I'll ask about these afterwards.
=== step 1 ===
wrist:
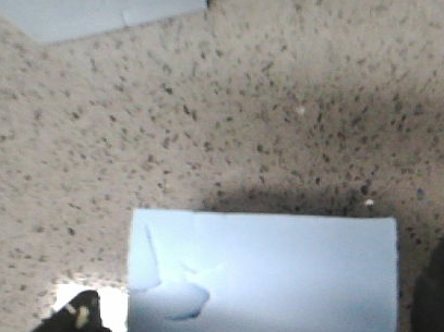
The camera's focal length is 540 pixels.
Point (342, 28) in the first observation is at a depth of 18 centimeters.
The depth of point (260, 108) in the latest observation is 18 centimeters.
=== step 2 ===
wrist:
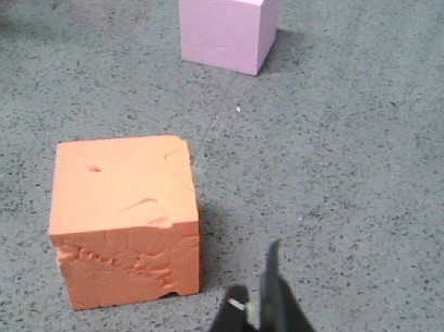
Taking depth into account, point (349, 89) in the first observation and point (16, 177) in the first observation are 12 centimeters apart.
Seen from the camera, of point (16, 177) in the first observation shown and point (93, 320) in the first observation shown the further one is point (16, 177) in the first observation shown.
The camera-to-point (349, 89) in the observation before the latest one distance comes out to 18 centimeters.
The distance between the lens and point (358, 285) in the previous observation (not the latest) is 11 centimeters.
